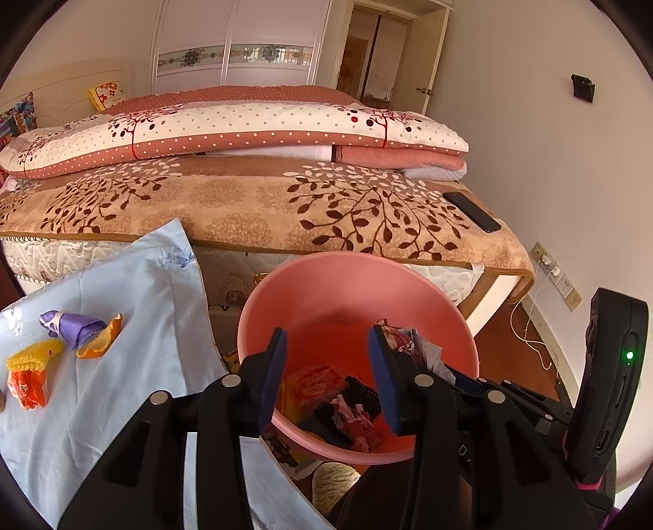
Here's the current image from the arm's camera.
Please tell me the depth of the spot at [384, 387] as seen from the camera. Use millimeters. 87 millimeters or so.
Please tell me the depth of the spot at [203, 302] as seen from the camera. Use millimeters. 251 millimeters or so.
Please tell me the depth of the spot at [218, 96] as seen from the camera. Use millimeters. 987 millimeters or so.
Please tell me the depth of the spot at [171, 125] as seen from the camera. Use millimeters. 422 millimeters or so.
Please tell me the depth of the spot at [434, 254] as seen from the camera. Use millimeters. 404 millimeters or so.
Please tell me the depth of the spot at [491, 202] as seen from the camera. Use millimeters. 1377 millimeters or so.
